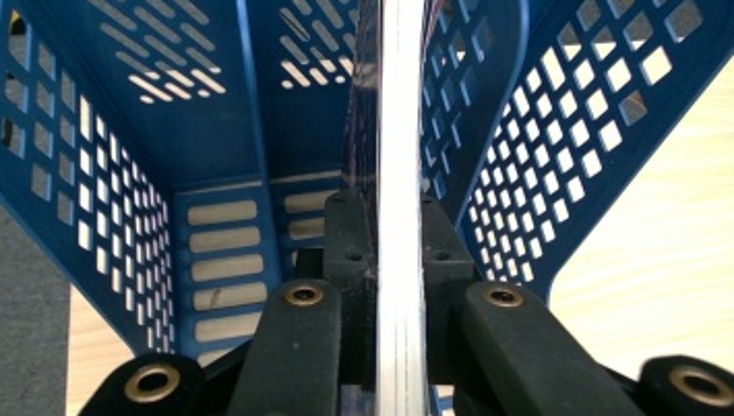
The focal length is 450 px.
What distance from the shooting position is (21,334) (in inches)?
34.27

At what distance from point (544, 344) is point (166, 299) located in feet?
0.991

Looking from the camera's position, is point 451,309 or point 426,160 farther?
point 426,160

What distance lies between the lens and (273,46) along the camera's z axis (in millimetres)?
238

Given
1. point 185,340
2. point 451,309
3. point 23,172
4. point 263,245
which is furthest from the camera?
point 263,245

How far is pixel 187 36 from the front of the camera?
0.710ft

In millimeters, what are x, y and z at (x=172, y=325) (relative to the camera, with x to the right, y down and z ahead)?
(-142, 86, 320)

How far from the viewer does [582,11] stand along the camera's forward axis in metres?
0.231

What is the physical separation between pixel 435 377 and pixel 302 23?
195 millimetres

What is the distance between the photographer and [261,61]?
0.246m

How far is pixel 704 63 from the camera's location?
0.173 meters

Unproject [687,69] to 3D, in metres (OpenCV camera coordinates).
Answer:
(0.124, -0.054, 0.180)

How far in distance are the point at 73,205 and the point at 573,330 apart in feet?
1.244

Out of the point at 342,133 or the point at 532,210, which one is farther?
the point at 342,133

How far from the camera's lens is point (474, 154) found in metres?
0.182

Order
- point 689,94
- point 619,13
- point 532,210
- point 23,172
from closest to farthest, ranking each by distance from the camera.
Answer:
point 23,172 → point 689,94 → point 619,13 → point 532,210

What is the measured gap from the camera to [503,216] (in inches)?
13.13

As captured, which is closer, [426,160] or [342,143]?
[426,160]

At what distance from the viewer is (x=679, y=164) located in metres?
0.465

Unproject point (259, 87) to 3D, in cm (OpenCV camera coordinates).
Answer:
(-6.5, -7.3, 26.9)

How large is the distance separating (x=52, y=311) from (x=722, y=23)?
1101mm

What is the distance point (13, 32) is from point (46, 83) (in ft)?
0.069

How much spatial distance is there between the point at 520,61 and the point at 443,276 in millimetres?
91
